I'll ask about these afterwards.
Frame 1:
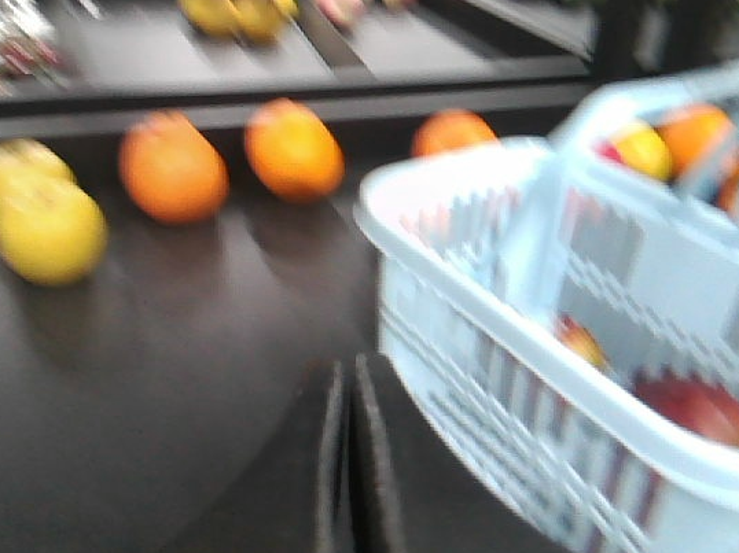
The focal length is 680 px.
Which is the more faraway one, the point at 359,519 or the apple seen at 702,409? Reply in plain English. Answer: the apple seen at 702,409
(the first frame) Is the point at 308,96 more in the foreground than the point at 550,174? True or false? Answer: false
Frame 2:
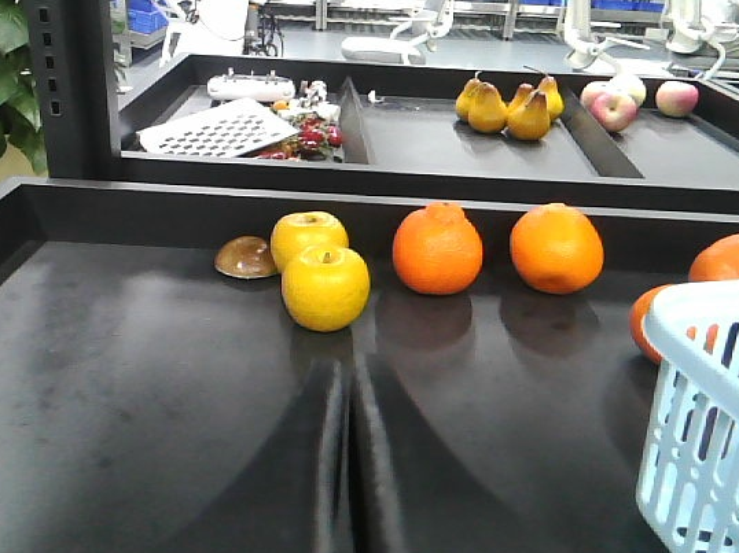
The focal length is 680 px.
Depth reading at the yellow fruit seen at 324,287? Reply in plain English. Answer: It's roughly 618 mm from the lens.
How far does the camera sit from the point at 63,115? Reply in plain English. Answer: The depth is 765 mm.
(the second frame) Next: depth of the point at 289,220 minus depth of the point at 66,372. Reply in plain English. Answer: It's 155 mm deeper.
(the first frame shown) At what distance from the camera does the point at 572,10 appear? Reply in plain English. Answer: Approximately 1582 mm.
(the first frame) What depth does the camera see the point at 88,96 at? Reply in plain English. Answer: 770 mm from the camera.
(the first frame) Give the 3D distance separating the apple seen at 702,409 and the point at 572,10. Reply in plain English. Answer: 1402 mm or so.
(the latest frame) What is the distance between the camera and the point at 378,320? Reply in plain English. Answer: Roughly 678 mm from the viewpoint.
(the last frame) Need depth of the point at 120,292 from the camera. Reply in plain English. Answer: Roughly 683 mm.
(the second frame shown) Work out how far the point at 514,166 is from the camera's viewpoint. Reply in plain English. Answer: It's about 1120 mm away.
